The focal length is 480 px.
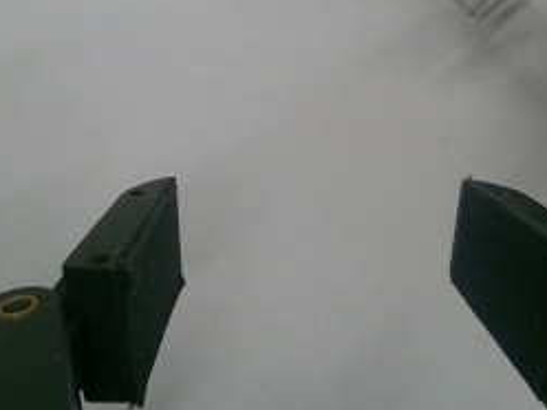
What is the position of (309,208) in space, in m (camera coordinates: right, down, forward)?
(0.015, 0.001, 0.201)

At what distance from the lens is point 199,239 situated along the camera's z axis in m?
0.174

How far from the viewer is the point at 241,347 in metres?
0.162

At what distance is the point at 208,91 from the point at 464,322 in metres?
0.149

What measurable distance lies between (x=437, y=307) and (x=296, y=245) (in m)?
0.068

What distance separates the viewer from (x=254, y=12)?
0.244m

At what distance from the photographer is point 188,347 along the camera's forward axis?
0.155 m

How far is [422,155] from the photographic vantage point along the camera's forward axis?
0.806ft

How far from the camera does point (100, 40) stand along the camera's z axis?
19.7 cm

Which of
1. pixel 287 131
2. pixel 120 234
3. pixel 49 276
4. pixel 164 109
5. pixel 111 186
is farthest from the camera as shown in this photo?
pixel 287 131

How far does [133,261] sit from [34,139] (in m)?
0.116

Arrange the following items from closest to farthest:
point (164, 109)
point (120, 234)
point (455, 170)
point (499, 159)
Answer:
point (120, 234) → point (164, 109) → point (455, 170) → point (499, 159)

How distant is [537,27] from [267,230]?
30.7cm

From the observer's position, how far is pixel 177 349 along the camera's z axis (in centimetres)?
15.4

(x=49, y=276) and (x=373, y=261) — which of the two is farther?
(x=373, y=261)

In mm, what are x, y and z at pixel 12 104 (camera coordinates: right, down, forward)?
(-93, -36, 169)

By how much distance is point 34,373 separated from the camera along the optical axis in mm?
56

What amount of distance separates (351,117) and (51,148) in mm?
138

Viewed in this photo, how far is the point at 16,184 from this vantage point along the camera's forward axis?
0.515 ft

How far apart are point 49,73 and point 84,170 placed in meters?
0.044

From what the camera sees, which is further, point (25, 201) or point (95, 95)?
point (95, 95)

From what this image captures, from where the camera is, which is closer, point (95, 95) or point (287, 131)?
point (95, 95)

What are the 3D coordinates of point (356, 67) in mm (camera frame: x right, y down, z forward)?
(44, -74, 256)
